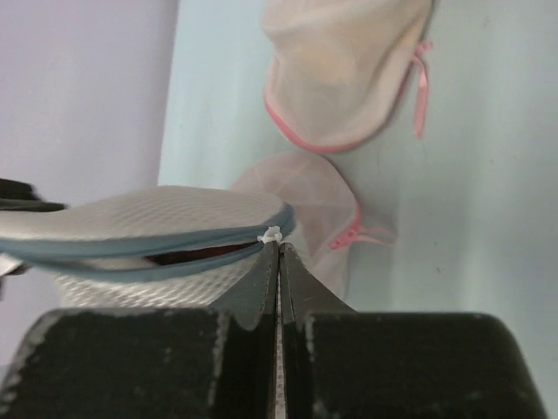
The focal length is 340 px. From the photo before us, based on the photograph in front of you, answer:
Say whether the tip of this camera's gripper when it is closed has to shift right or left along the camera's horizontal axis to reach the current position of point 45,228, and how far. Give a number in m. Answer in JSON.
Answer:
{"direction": "left", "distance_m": 0.107}

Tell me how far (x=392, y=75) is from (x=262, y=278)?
0.25 metres

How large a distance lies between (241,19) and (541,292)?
54.0cm

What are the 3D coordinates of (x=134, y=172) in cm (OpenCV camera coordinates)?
(-34.9, -9.3, 80.0)

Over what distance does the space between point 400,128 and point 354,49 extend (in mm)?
77

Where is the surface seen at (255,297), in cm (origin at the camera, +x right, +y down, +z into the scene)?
(-0.7, 2.2, 8.6)

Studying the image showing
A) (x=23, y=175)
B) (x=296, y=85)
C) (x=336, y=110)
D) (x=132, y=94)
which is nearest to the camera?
(x=336, y=110)

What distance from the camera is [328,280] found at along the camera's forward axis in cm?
29.5

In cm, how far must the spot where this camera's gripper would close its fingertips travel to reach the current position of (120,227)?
7.7

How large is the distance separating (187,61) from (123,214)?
635 millimetres

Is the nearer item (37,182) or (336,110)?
(336,110)

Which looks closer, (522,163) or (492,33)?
(522,163)

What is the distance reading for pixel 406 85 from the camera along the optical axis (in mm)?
291

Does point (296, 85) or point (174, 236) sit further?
point (296, 85)

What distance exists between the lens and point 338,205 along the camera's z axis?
312mm

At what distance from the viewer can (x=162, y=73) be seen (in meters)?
0.82

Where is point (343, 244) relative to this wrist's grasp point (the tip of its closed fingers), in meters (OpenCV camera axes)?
(0.053, 0.011, 0.140)

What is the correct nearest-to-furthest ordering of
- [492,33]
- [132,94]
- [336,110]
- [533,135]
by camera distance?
[533,135] → [492,33] → [336,110] → [132,94]

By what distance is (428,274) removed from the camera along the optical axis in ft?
0.87

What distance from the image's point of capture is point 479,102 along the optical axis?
0.806ft

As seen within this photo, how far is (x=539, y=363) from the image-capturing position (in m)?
0.21

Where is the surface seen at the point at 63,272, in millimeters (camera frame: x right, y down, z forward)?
(-99, 27, 151)

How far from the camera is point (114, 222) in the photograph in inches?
6.51

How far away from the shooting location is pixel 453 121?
0.26 metres

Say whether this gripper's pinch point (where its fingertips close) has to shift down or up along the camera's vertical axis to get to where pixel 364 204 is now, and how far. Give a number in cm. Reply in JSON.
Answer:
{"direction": "up", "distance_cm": 2.4}

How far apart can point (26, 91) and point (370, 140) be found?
0.70 metres

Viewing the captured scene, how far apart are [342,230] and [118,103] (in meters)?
0.69
